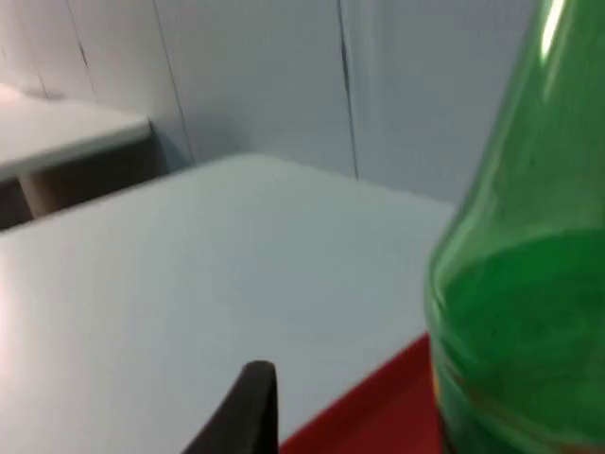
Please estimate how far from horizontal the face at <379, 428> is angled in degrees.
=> 12 degrees
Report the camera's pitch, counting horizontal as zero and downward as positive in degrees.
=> 24 degrees
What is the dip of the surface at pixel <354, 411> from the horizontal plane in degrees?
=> 49 degrees
